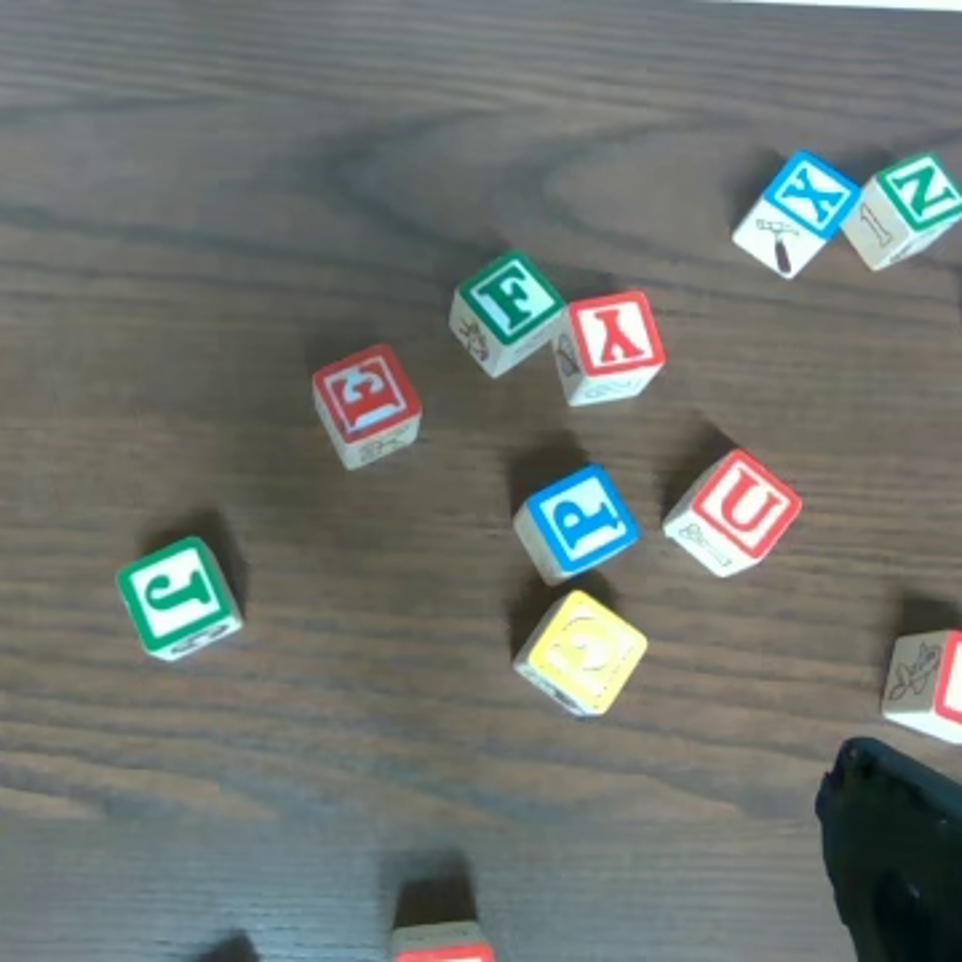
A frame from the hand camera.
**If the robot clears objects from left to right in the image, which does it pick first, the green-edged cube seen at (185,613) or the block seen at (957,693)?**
the green-edged cube

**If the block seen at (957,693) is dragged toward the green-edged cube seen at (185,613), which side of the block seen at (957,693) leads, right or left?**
left

